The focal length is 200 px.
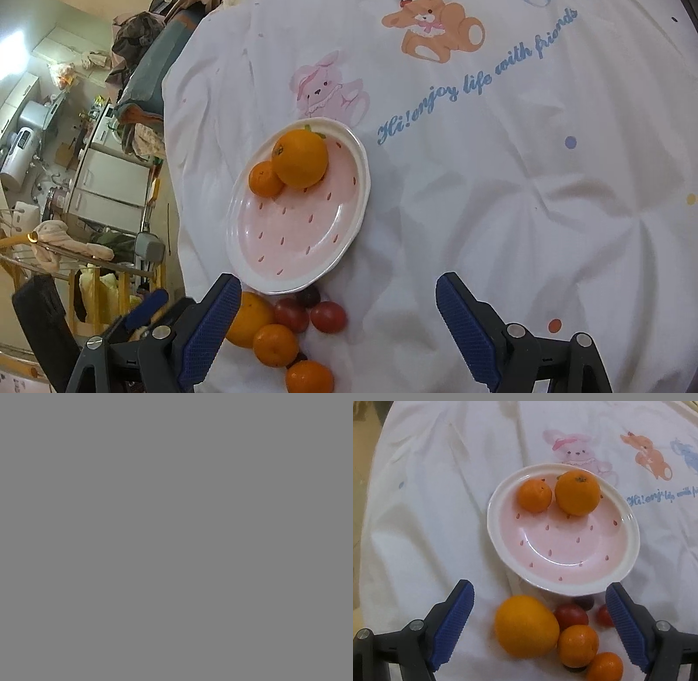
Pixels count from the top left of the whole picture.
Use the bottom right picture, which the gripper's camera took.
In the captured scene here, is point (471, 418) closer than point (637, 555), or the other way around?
point (637, 555)

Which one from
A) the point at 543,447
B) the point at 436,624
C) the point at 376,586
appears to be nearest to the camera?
the point at 436,624

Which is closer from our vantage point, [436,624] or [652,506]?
[436,624]

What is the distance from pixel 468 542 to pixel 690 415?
33.33 inches

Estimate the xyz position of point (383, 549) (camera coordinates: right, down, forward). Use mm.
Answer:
(-173, 12, 205)

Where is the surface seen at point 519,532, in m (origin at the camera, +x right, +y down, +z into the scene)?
(-0.007, -0.010, 0.256)

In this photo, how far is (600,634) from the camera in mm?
205

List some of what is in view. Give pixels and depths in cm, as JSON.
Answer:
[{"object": "pink strawberry-pattern plate", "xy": [571, 563], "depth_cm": 24.3}, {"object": "small mandarin", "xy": [535, 495], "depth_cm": 25.2}]

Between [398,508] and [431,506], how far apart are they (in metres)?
0.05

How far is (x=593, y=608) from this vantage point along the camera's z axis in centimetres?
22.0

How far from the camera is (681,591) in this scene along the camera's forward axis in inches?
8.46

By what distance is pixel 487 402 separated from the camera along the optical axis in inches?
14.28

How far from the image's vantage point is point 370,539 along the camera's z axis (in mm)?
213

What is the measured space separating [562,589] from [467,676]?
0.437 feet

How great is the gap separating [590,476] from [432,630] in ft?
0.80

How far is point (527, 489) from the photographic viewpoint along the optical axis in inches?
10.04

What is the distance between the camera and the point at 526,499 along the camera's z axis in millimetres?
256

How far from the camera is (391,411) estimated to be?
0.27 meters
